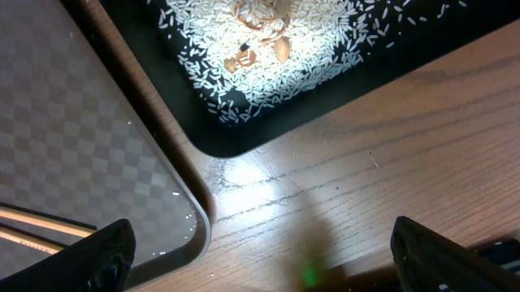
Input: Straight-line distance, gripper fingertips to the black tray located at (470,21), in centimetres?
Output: 19.6
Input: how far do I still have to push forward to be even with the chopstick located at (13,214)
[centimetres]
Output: 11.5
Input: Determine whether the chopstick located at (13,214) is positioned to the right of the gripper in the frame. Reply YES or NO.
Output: NO
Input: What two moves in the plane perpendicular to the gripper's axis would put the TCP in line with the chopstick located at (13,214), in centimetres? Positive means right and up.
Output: (-22.0, -8.4)
